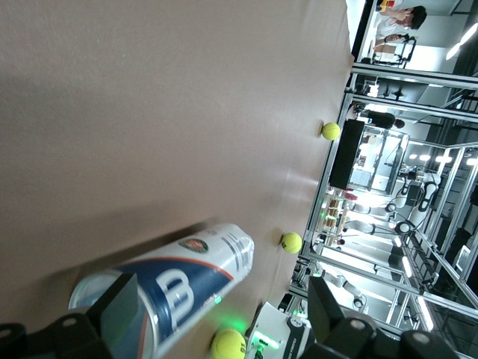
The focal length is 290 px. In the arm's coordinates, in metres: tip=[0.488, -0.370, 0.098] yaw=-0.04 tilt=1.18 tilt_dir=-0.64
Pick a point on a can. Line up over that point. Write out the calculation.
Can: pixel (180, 280)
Where the gripper would land: (89, 233)
Gap right in the image ≈ 0.020 m
Gap up in the image ≈ -0.046 m
Image right, in the arm's axes = (cos(yaw), sin(yaw)) = (cos(-0.04), sin(-0.04)) = (0.999, -0.040)
Image up, in the arm's axes = (-sin(yaw), cos(yaw)) = (0.040, 0.999)
Move = gap right * image right + gap up * image up = 0.020 * (0.999, -0.040) + (-0.046) * (0.040, 0.999) = (0.018, -0.047) m
New position = tip + move = (0.488, -0.370) + (0.018, -0.047) = (0.506, -0.417) m
Length of the move = sqrt(0.018^2 + (-0.047)^2) = 0.050 m
Lined up already (within 0.02 m)? 0.050 >= 0.02, so no
